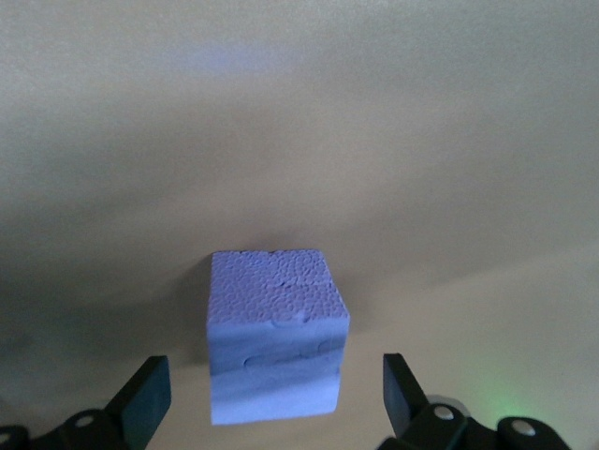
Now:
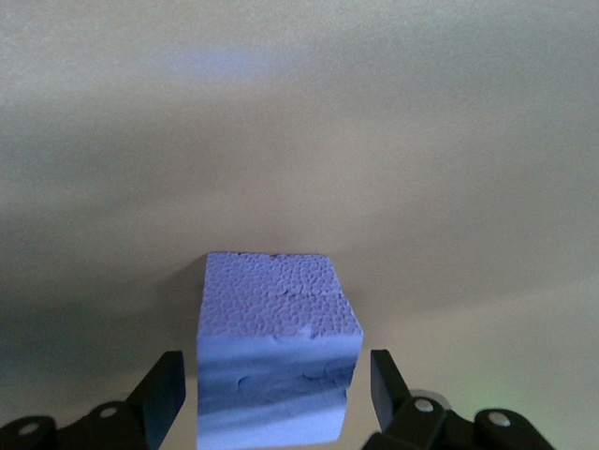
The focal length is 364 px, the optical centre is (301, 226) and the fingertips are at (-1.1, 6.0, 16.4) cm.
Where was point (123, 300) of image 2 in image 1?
[138, 296]
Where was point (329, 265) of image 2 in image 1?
[322, 258]
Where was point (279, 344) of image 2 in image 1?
[277, 328]
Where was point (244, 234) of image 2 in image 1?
[245, 234]
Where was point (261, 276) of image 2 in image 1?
[260, 270]
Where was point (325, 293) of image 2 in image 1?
[317, 283]
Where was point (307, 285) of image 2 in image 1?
[301, 277]
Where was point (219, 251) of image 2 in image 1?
[223, 251]
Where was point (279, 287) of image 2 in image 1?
[276, 279]
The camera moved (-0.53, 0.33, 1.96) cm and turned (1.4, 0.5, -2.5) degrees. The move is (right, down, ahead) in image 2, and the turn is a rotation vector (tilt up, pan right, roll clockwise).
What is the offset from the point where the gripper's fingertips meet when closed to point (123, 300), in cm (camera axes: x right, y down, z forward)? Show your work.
In image 1: (138, 296)
Lens distortion: small
With the camera's turn undone = (138, 296) rotated by (-1.4, -0.5, 2.5) degrees = (130, 298)
Parallax in x = 130 - 123 = 7 px, too small to triangulate
Estimated depth ≈ 17.1 cm
Right of the camera = (x - centre x) × depth / focal length = (123 - 301) × 17.1 / 364 = -8.4 cm
Down from the camera = (y - centre y) × depth / focal length = (300 - 226) × 17.1 / 364 = 3.5 cm
Offset = (right, down, depth) - fingertips = (-8.4, 3.5, 17.1) - (-1.1, 6.0, 16.4) = (-7.3, -2.5, 0.7) cm
Between the fingers? no
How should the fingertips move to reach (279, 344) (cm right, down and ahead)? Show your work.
In image 1: (277, 328)
Lens distortion: small
With the camera's turn undone = (277, 328) rotated by (-1.4, -0.5, 2.5) degrees = (269, 337)
Parallax in x = 269 - 279 = -10 px
Pixels from centre = 269 - 301 = -32 px
Depth = (focal length × move right - pixels from centre × move ahead) / parallax = (364 × (-0.53) - (-32) × 1.96) / (-10) = (-192.92 - (-62.72)) / (-10) = -130.2 / (-10) = 13.0 cm
Right of the camera = (x - centre x) × depth / focal length = (279 - 301) × 13.0 / 364 = -0.8 cm
Down from the camera = (y - centre y) × depth / focal length = (344 - 226) × 13.0 / 364 = 4.2 cm
Offset = (right, down, depth) - fingertips = (-0.8, 4.2, 13.0) - (-1.1, 6.0, 16.4) = (0.3, -1.8, -3.4) cm
Between the fingers? no
